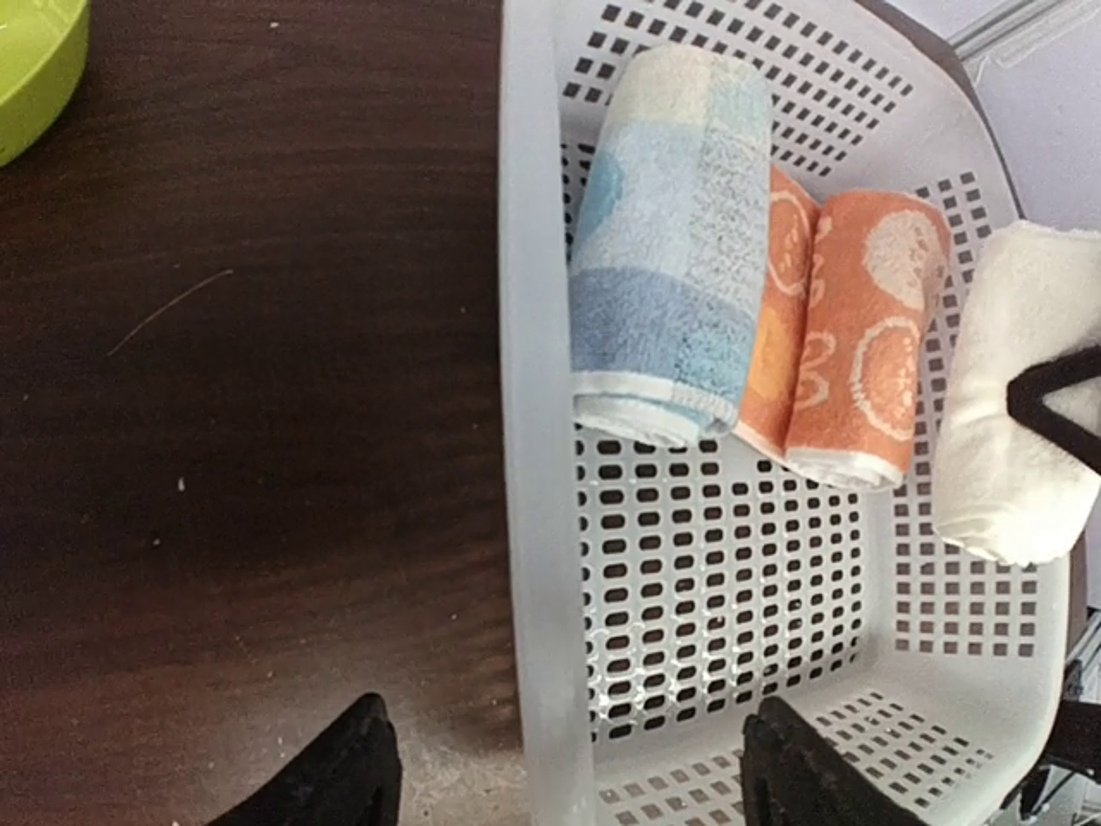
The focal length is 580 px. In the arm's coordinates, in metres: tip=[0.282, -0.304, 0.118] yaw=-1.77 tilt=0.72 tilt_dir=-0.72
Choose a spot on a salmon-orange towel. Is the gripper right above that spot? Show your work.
Salmon-orange towel: pixel (881, 241)
Spot straight below the gripper: (536, 705)
Error right in the image ~ 0.163 m
Error up in the image ~ 0.155 m
Image right, in the arm's axes = (cos(yaw), sin(yaw)) = (cos(-1.77), sin(-1.77)) = (-0.198, -0.980)
Image up, in the arm's axes = (-sin(yaw), cos(yaw)) = (0.980, -0.198)
Move = error right * image right + error up * image up = 0.163 * (-0.198, -0.980) + 0.155 * (0.980, -0.198) = (0.120, -0.190) m
New position = tip + move = (0.282, -0.304) + (0.120, -0.190) = (0.402, -0.494) m
Distance to move = sqrt(0.120**2 + (-0.190)**2) = 0.225 m
Lined up (within 0.02 m)? 0.225 >= 0.02, so no
